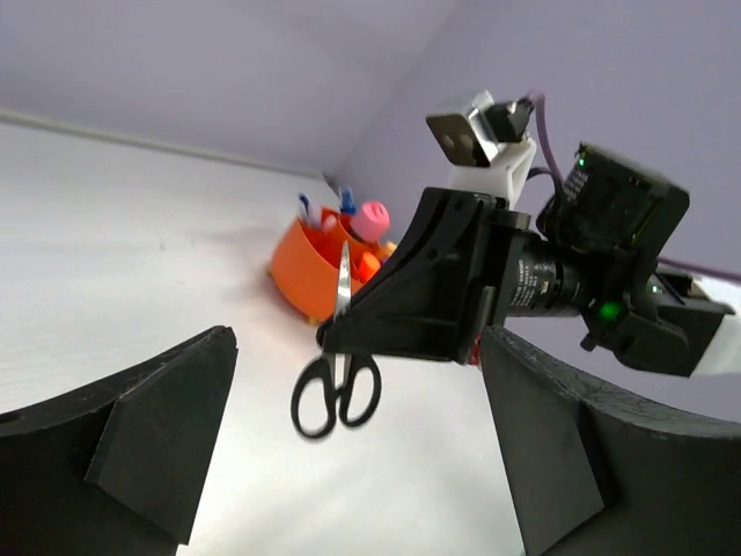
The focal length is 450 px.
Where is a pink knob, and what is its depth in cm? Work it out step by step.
Position in the image: (368, 222)
Endpoints: (358, 237), (384, 206)
Apparent size = √((384 - 358)² + (237 - 206)²) = 40 px
Actual size ≈ 5.1 cm
Depth = focal length · actual size / apparent size = 450 · 5.1 / 40 = 57.4 cm
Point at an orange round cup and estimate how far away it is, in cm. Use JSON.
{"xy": [305, 277], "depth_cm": 54.4}
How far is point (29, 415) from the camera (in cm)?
7.7
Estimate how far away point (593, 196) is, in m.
0.283
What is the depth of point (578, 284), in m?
0.302
